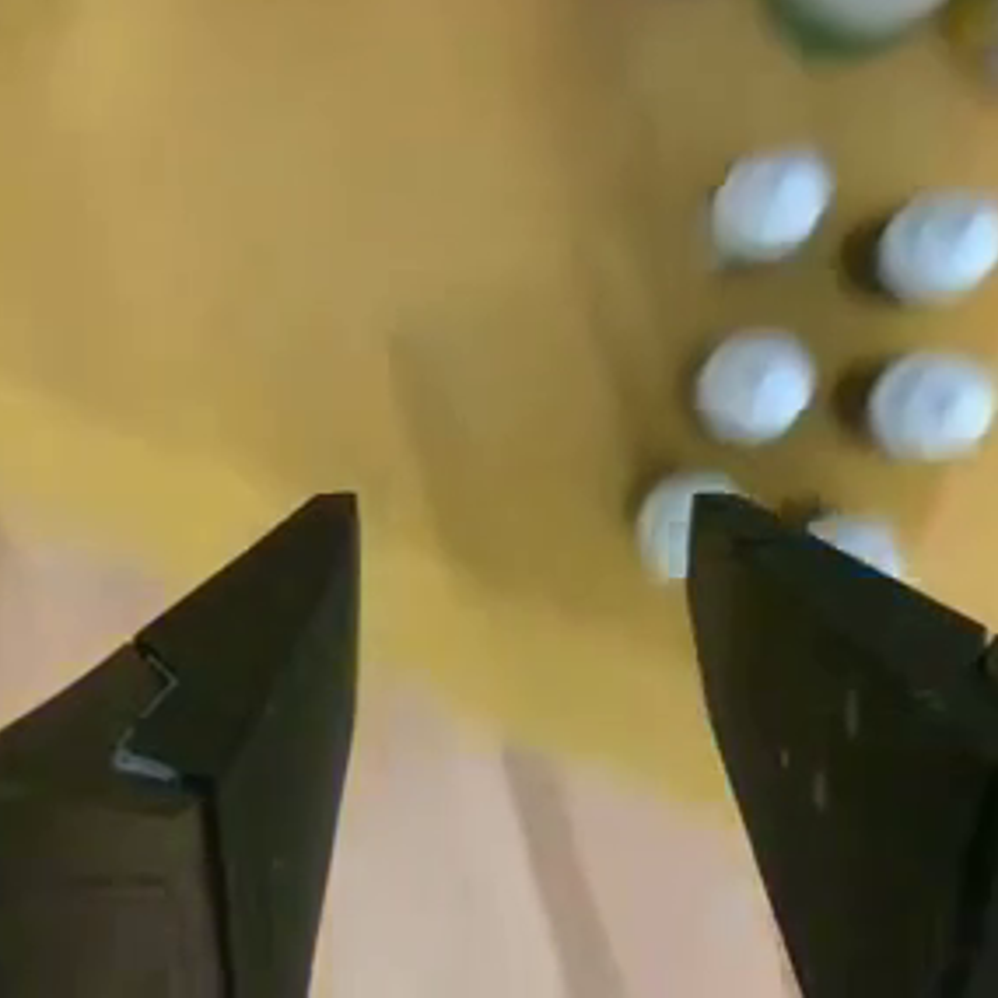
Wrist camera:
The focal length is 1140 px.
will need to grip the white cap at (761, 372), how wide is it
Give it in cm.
Probably around 2.1 centimetres.
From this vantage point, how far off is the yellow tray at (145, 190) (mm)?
It's 241 millimetres away.
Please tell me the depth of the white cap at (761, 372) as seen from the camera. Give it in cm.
19.2 centimetres.
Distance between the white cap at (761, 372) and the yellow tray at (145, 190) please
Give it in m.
Around 0.132 metres, point to point.
